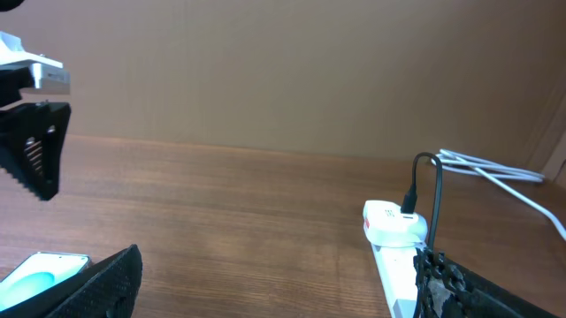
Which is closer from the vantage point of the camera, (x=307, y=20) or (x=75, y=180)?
(x=75, y=180)

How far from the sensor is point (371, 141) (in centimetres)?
63.2

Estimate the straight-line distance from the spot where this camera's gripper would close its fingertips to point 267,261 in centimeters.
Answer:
26.7

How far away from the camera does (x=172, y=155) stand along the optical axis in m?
0.595

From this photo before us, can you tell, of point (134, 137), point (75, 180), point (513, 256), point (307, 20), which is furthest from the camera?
point (134, 137)

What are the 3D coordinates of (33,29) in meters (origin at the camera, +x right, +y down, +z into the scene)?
(-0.495, -0.258, 0.571)

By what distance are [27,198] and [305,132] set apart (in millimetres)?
495

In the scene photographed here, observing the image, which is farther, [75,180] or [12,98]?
[75,180]

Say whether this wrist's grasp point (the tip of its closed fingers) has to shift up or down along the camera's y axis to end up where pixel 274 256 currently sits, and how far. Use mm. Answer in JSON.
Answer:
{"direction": "down", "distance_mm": 87}

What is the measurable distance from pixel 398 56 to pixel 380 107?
0.103m

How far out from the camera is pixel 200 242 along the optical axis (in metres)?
0.368

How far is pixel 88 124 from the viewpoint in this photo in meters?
0.650

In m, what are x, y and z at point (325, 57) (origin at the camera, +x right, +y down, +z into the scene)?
(0.088, -0.198, 0.563)

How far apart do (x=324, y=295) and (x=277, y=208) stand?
0.543ft

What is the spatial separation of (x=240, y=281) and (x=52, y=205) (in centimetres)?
31.4

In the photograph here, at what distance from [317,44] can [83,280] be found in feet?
1.831

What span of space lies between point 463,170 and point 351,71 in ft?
1.052

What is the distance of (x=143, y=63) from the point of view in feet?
1.923

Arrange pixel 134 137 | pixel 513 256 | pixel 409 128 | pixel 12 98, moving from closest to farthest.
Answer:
pixel 12 98 → pixel 513 256 → pixel 409 128 → pixel 134 137

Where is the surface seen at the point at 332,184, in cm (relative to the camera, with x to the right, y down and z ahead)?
(9.5, 4.8, 52.6)

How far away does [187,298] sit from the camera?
0.293 meters

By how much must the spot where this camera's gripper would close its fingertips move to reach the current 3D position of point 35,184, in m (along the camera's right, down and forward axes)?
(-0.187, -0.015, 0.123)

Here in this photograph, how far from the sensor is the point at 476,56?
1.801 feet

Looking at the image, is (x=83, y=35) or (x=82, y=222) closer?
(x=82, y=222)

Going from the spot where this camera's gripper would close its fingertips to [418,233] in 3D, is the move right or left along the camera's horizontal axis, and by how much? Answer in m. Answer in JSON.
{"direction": "right", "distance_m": 0.165}

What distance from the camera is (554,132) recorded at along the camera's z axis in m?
0.602

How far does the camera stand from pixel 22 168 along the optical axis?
0.203 m
